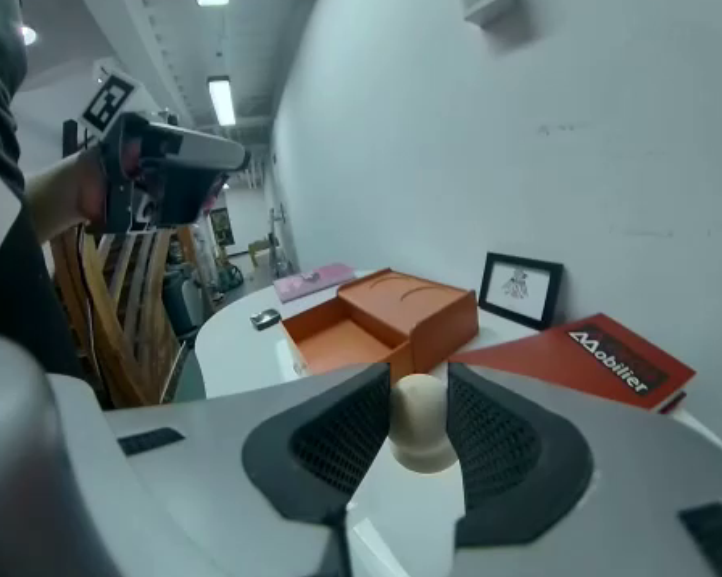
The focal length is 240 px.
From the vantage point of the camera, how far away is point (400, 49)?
1.451 ft

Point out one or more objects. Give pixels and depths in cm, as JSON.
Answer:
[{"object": "beige egg-shaped makeup sponge", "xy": [419, 424], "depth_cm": 10.3}, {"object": "box", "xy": [379, 318], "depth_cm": 37.8}]

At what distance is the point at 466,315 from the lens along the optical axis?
1.164ft

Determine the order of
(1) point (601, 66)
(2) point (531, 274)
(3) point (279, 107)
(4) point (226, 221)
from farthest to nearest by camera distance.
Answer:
(4) point (226, 221)
(3) point (279, 107)
(2) point (531, 274)
(1) point (601, 66)

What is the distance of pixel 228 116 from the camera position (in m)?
2.397

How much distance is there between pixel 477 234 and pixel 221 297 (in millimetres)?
3590

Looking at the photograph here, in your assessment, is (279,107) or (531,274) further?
(279,107)

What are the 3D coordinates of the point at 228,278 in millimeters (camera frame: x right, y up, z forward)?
(-2143, 118, 3854)

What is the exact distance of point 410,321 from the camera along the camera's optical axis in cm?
34.6

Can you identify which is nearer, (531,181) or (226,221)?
(531,181)

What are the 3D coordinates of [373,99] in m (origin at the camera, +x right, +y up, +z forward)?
(0.013, 0.592, 0.632)

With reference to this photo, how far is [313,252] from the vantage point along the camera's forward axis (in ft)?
7.128

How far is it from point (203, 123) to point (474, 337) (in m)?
4.236

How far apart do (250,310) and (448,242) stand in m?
0.573

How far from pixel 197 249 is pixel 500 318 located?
3441 millimetres

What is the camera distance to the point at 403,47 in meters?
0.430

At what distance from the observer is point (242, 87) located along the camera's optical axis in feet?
7.499

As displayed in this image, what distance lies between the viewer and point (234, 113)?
7.897ft
